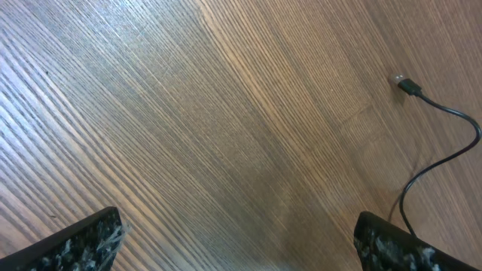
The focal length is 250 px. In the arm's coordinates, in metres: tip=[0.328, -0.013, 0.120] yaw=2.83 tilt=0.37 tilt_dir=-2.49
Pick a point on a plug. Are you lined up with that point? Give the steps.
Plug: pixel (407, 84)
Where the gripper would land: (208, 151)
Gap right in the image ≈ 0.207 m
Gap up in the image ≈ 0.066 m
Image right, in the arm's axes = (cos(yaw), sin(yaw)) = (cos(2.83), sin(2.83)) = (-0.952, 0.307)
Image up, in the arm's axes = (-sin(yaw), cos(yaw)) = (-0.307, -0.952)
Move = gap right * image right + gap up * image up = 0.207 * (-0.952, 0.307) + 0.066 * (-0.307, -0.952) = (-0.217, 0.001) m
Target = tip + move = (0.328, -0.013) + (-0.217, 0.001) = (0.111, -0.012) m
Distance to move = sqrt((-0.217)^2 + 0.001^2) = 0.217 m
Lined up (within 0.02 m)? 0.217 >= 0.02, so no
